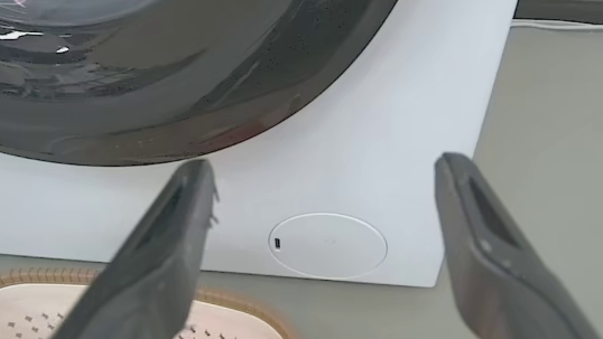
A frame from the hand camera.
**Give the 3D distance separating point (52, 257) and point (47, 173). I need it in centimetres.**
around 16.0 centimetres

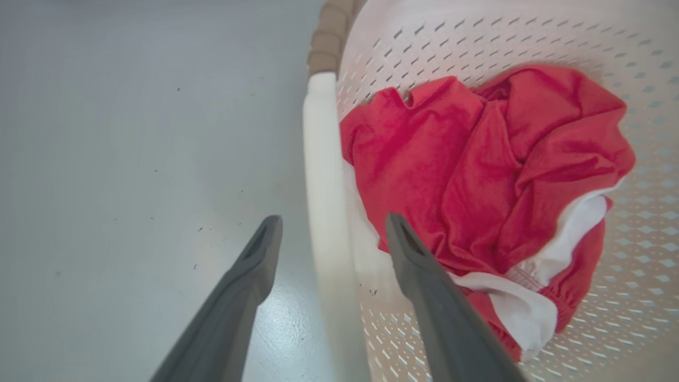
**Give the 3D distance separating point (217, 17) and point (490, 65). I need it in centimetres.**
around 21.9 centimetres

